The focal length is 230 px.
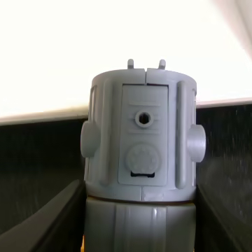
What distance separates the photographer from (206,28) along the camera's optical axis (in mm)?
206

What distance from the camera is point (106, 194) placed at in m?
0.084

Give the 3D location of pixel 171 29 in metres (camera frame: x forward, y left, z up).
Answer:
(0.208, -0.042, 0.089)

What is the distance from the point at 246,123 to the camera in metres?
0.259

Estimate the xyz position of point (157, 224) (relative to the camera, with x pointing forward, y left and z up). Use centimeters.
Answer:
(7.9, -1.1, -3.5)

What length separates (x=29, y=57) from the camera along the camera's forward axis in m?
0.206

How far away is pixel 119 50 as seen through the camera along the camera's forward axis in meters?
0.201

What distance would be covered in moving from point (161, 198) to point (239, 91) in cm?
13.0

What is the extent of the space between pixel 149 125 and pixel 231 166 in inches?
7.55

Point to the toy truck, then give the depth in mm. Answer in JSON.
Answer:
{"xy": [141, 154], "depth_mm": 82}

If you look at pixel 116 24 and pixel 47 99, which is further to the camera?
pixel 116 24

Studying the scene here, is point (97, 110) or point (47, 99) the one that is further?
point (47, 99)

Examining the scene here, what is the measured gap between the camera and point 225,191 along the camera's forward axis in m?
0.228

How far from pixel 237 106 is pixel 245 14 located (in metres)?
0.105

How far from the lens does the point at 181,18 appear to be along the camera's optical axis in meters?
0.213

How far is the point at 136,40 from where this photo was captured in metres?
0.205

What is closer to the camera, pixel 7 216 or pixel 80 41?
pixel 80 41

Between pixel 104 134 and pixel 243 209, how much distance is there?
0.199m
